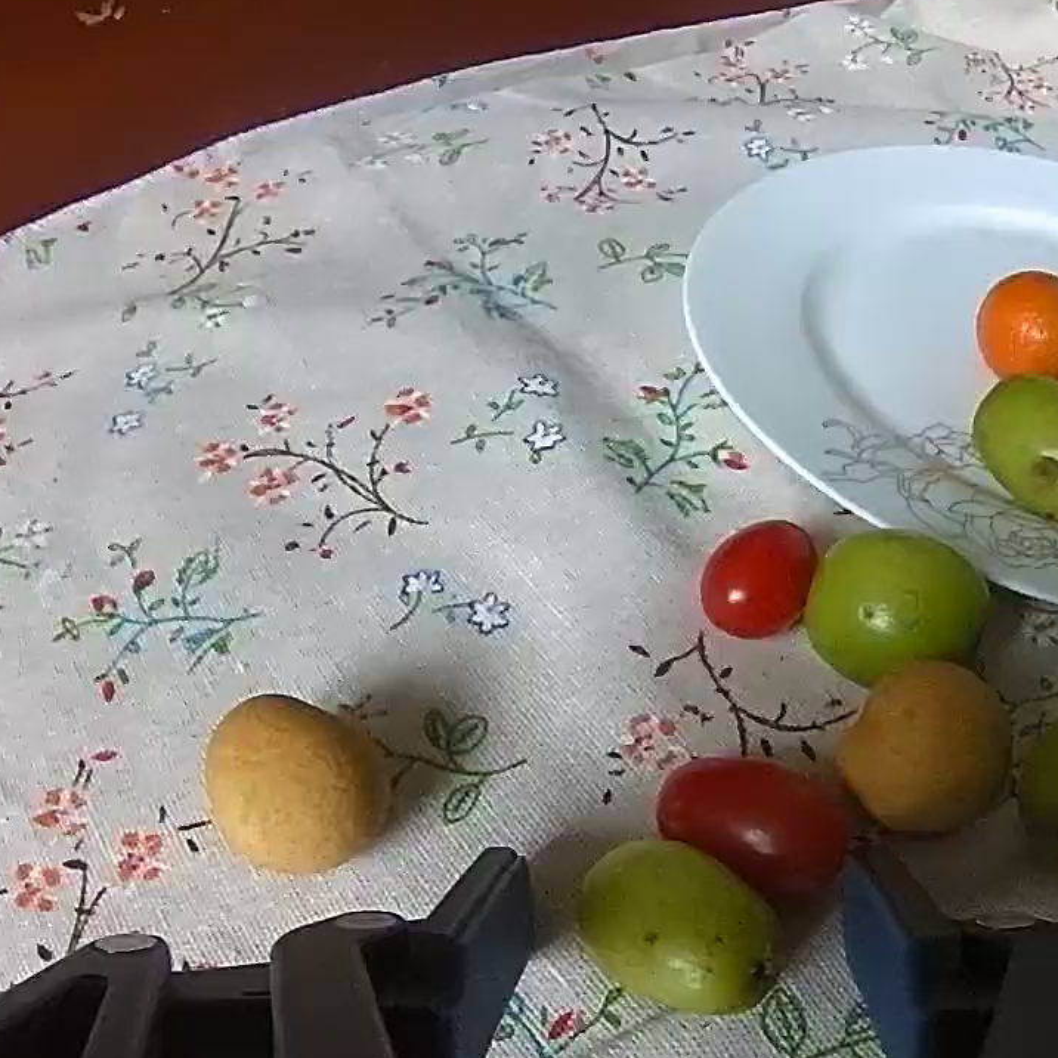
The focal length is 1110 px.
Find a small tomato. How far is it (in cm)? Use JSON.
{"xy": [758, 575], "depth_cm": 20.2}
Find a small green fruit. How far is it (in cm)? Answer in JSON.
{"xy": [678, 924], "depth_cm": 15.0}
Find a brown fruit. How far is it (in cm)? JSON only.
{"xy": [294, 783], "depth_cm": 15.6}
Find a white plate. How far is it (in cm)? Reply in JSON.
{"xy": [838, 294], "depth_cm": 28.4}
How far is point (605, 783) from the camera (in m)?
0.187
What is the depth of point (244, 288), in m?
0.274
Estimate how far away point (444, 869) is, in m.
0.174
